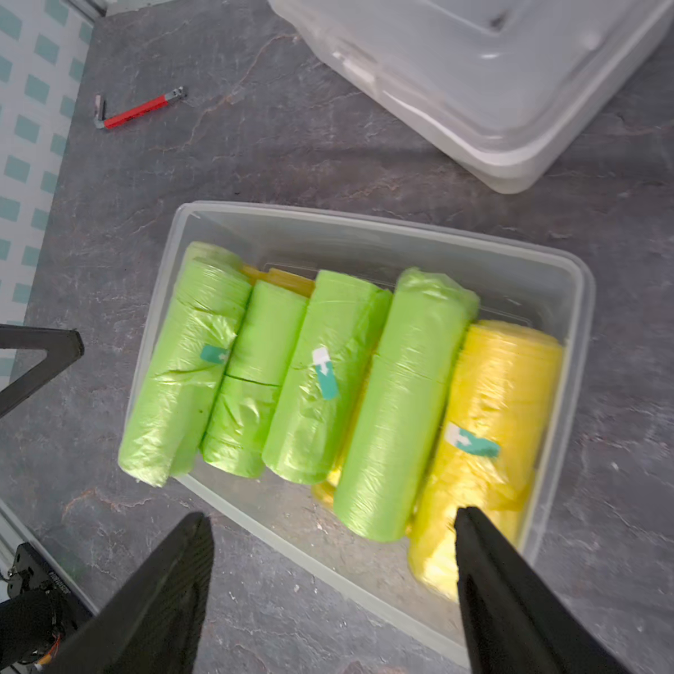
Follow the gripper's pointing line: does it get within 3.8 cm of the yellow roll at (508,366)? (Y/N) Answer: N
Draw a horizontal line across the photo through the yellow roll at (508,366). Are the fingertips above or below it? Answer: In the photo, the fingertips are below the yellow roll at (508,366).
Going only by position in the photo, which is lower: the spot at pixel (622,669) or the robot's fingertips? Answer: In the photo, the spot at pixel (622,669) appears lower than the robot's fingertips.
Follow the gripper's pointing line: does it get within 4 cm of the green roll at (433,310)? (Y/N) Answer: N
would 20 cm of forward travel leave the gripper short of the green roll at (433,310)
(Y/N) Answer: N
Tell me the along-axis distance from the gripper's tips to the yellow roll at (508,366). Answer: 99 mm or so.
